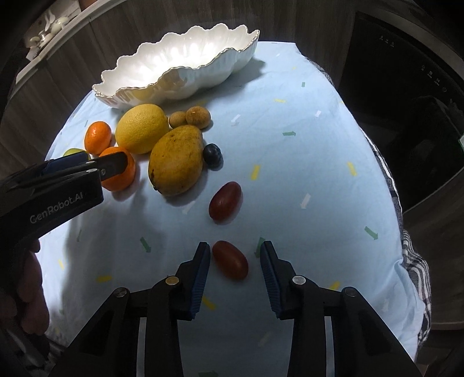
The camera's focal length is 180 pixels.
Q: Poking the white scalloped bowl near (152,84) so it moves toward the image's vertical centre line: left or right side?
A: left
Q: Would pulling the white scalloped bowl near (152,84) to the left bring it closer to the centre of the photo?
A: no
